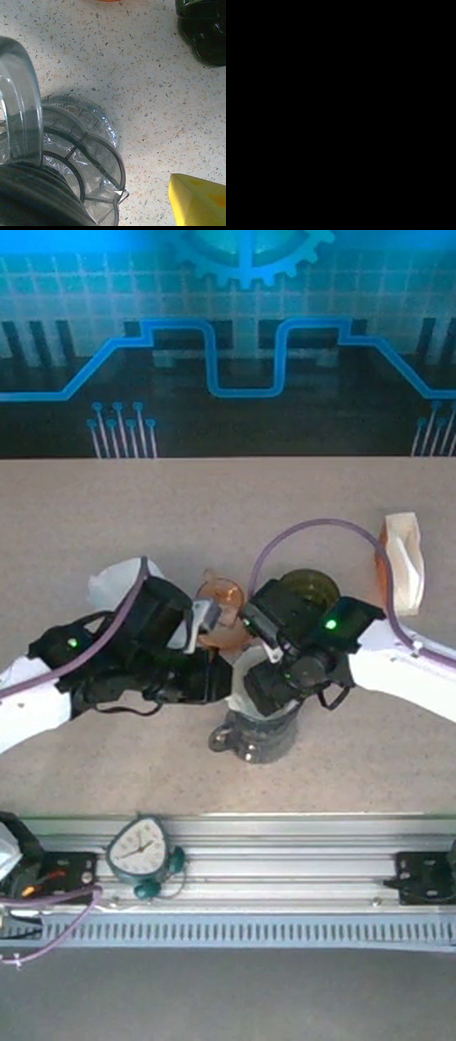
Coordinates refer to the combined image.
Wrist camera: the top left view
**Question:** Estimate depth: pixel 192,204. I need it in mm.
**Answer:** 71 millimeters, roughly.

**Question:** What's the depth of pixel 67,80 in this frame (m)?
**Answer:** About 0.193 meters.

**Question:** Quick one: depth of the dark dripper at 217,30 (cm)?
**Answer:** Approximately 18.2 centimeters.

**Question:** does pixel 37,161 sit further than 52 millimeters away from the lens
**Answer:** yes

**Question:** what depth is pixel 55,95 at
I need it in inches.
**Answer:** Depth: 7.6 inches.

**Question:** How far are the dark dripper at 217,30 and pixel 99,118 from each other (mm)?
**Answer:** approx 144 millimeters

